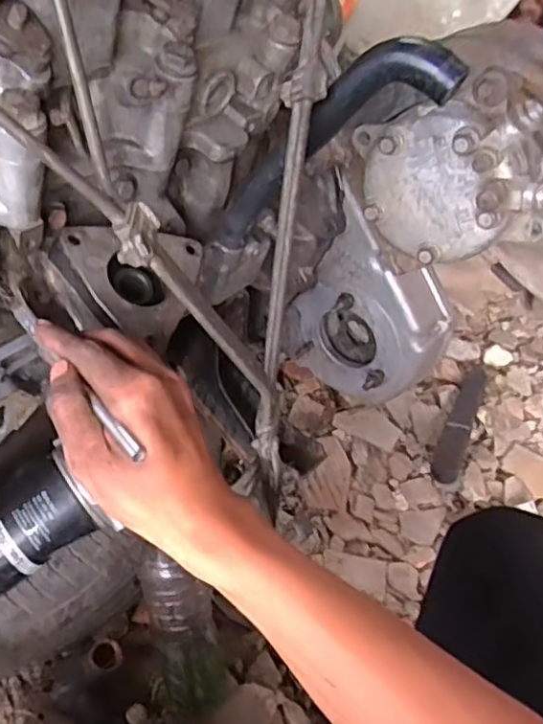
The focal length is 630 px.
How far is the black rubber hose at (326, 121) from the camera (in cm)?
41.0
